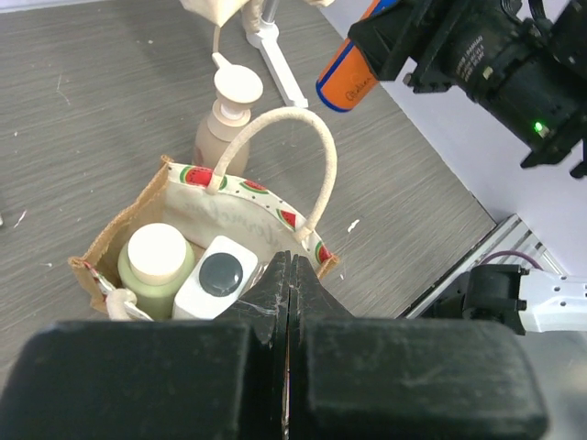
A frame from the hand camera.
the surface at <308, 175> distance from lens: 59.1 centimeters
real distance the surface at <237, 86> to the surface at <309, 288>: 29.3 centimeters
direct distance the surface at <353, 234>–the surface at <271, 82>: 31.4 centimeters
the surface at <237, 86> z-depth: 34.8 centimeters
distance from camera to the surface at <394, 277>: 56.5 centimeters
